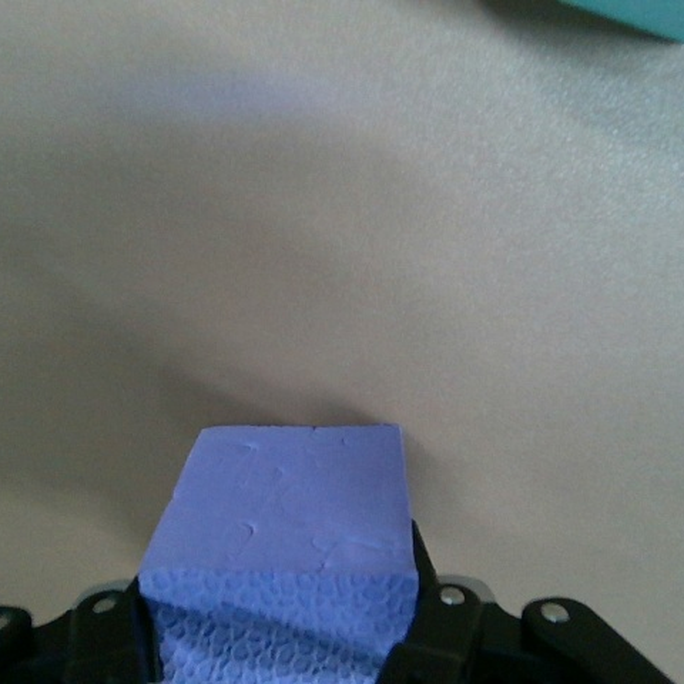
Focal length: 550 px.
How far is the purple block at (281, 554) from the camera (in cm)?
10.9
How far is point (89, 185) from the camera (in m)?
0.144
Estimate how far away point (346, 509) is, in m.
0.122
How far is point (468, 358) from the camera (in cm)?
15.4
